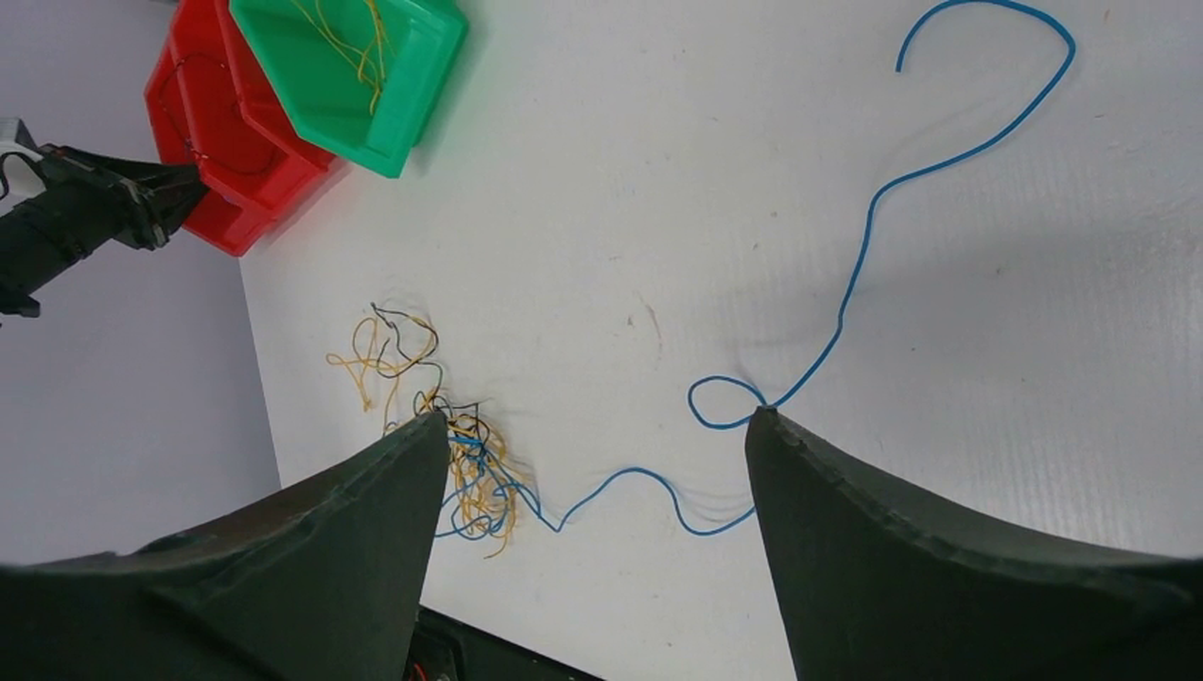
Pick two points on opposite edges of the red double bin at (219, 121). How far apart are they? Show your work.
Actual span ≈ 18.9 cm
Opposite edges: (163, 50), (278, 220)
Span in the image = √((278 - 163)² + (220 - 50)²) = 205 px
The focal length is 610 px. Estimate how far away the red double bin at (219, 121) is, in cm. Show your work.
Depth = focal length × actual span / span in the image = 610 × 18.9 / 205 = 56.2 cm
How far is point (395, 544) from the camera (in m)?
0.109
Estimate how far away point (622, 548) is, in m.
0.373
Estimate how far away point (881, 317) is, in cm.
25.3
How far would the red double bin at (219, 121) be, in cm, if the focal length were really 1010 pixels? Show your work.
Depth = focal length × actual span / span in the image = 1010 × 18.9 / 205 = 93.1 cm
